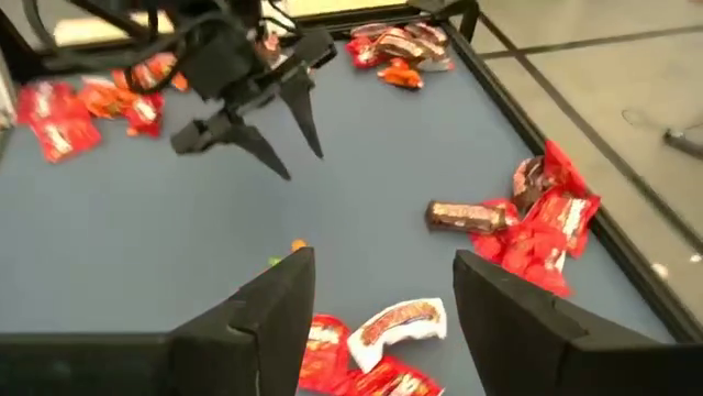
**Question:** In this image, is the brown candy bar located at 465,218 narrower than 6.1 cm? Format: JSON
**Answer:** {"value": true}

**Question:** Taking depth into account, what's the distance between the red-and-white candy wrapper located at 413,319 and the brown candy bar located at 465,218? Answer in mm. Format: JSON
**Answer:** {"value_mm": 144}

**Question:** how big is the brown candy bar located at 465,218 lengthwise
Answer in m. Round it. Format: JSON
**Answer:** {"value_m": 0.10}

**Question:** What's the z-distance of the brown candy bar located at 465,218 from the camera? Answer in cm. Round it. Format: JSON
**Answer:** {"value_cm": 41}

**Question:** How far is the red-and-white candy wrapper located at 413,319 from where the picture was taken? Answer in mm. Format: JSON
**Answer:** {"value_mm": 327}

